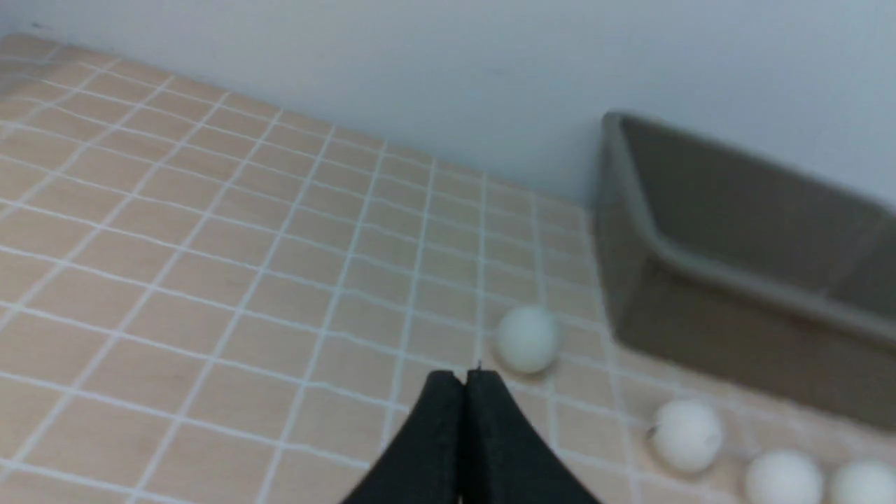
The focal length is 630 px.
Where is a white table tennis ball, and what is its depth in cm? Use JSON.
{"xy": [527, 340], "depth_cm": 36.8}
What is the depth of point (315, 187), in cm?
47.5
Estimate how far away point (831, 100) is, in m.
0.535
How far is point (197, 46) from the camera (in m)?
0.546
